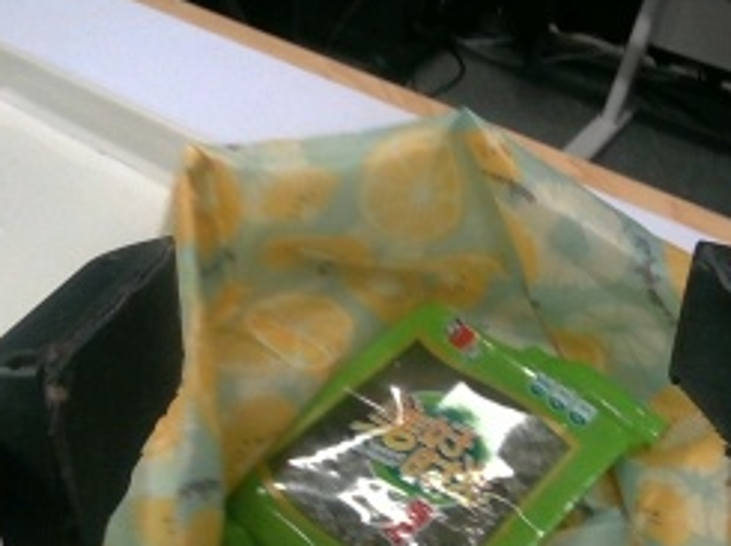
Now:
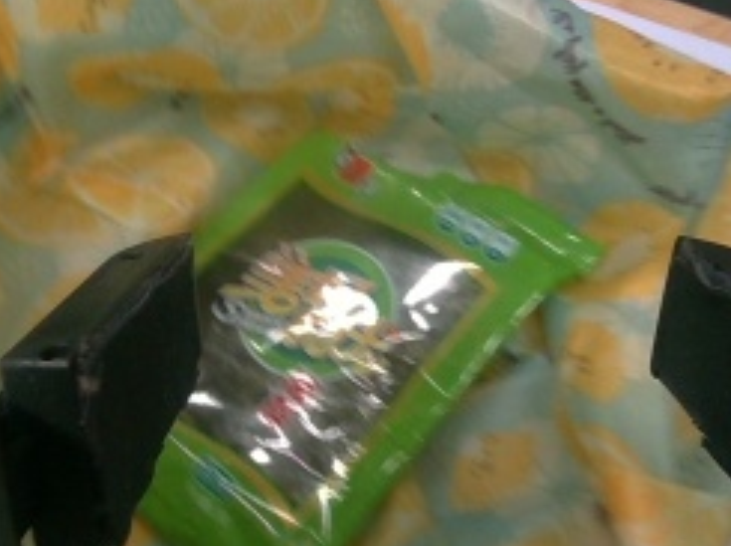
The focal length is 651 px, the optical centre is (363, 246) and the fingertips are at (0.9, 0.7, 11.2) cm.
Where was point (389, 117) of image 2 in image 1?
[480, 294]
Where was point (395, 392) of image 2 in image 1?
[496, 524]
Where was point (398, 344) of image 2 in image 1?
[497, 485]
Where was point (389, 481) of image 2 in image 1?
out of view
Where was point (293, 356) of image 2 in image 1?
[412, 486]
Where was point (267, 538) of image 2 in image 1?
out of view
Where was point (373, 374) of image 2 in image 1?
[478, 507]
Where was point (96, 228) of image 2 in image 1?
[267, 363]
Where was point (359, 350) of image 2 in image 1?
[466, 486]
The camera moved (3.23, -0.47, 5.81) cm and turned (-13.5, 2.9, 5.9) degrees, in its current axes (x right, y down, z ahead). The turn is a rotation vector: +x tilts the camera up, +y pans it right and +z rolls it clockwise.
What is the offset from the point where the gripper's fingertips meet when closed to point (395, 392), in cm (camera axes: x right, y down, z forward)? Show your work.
In image 1: (496, 524)
Lens distortion: small
Corrected for the turn = (496, 524) rotated by (13.5, -2.9, -5.9) degrees = (473, 343)
Disparity in x = 473 - 395 = 78 px
Pixels from centre = 473 - 363 = 110 px
Depth = (focal length * move right - pixels from centre * move ahead) / disparity = (651 * 3.23 - 110 * 5.81) / 78 = (2102.73 - 639.1) / 78 = 1463.63 / 78 = 18.8 cm
Right of the camera = (x - centre x) * depth / focal length = (395 - 363) * 18.8 / 651 = 0.9 cm
Down from the camera = (y - centre y) * depth / focal length = (392 - 246) * 18.8 / 651 = 4.2 cm
From the fingertips = (right, down, depth) - fingertips = (0.9, 4.2, 18.8) - (0.9, 0.7, 11.2) = (0.0, 3.5, 7.6) cm
Would closing now pinch that exact spot? no
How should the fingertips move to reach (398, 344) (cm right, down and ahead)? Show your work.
In image 1: (497, 485)
Lens distortion: small
Corrected for the turn = (497, 485) rotated by (13.5, -2.9, -5.9) degrees = (472, 309)
Disparity in x = 472 - 398 = 74 px
Pixels from centre = 472 - 363 = 109 px
Depth = (focal length * move right - pixels from centre * move ahead) / disparity = (651 * 3.23 - 109 * 5.81) / 74 = (2102.73 - 633.29) / 74 = 1469.44 / 74 = 19.9 cm
Right of the camera = (x - centre x) * depth / focal length = (398 - 363) * 19.9 / 651 = 1.1 cm
Down from the camera = (y - centre y) * depth / focal length = (344 - 246) * 19.9 / 651 = 3.0 cm
From the fingertips = (right, down, depth) - fingertips = (1.1, 3.0, 19.9) - (0.9, 0.7, 11.2) = (0.2, 2.3, 8.7) cm
Would closing now pinch that exact spot? no
